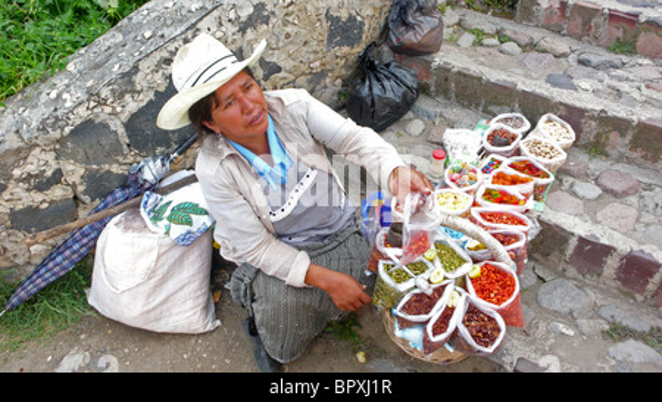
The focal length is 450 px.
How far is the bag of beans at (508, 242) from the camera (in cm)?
232.6
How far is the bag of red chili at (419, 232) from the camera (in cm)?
196.1
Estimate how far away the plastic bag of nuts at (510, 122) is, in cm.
315.2
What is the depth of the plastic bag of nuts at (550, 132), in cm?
298.6
